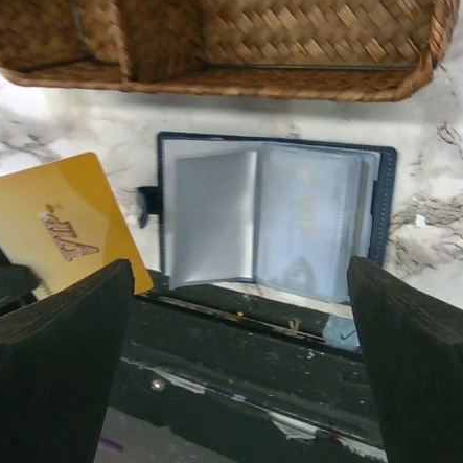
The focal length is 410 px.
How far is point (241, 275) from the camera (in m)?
0.284
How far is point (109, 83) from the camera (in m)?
0.223
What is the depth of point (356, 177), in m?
0.236
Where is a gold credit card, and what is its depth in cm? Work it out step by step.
Location: (51, 214)
Opposite edges: (10, 258), (119, 211)
Span in the image = √((119 - 10)² + (258 - 211)²) = 119 px
True span ≈ 5.2 cm
Distance from the camera = focal length · true span / span in the image = 410 · 5.2 / 119 = 17.9 cm
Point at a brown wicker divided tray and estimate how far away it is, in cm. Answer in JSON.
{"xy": [281, 29], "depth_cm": 24.5}
